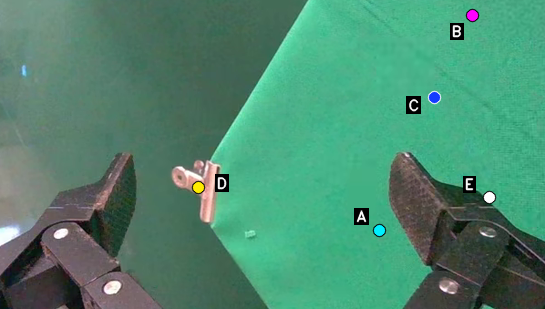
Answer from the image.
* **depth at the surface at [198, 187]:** 46.3 cm
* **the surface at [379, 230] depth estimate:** 33.1 cm
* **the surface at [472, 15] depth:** 25.3 cm
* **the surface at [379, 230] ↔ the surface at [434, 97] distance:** 11.5 cm
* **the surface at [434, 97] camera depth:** 28.0 cm
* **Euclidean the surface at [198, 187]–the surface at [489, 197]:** 29.8 cm
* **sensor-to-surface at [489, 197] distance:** 27.4 cm
